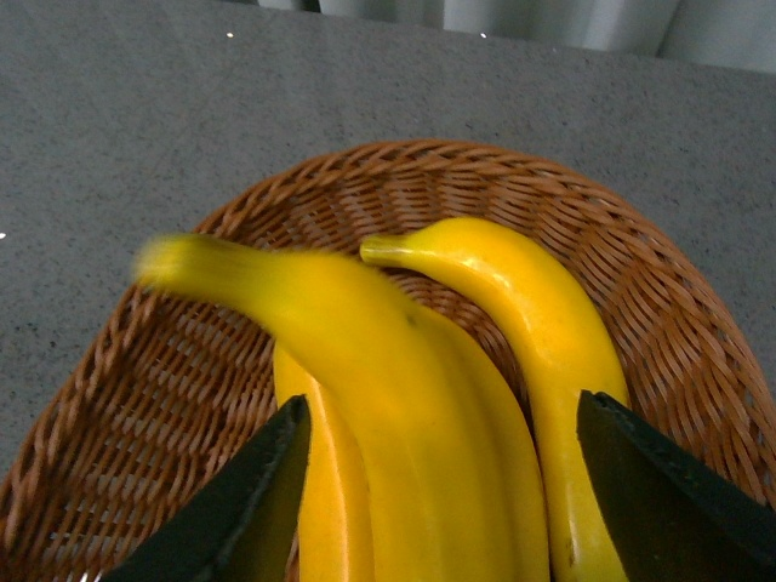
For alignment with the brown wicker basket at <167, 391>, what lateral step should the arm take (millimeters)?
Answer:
left 106 mm
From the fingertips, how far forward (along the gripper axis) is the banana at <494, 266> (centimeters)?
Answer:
12.0 cm
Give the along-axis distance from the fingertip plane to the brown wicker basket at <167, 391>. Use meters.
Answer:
0.087 m
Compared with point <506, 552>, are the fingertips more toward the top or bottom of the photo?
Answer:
top
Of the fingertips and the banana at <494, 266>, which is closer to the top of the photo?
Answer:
the banana at <494, 266>
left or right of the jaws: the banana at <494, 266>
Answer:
right
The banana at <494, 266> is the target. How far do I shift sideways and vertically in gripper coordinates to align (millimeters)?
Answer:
right 39 mm, down 27 mm
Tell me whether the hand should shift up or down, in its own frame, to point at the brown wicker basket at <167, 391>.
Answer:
down
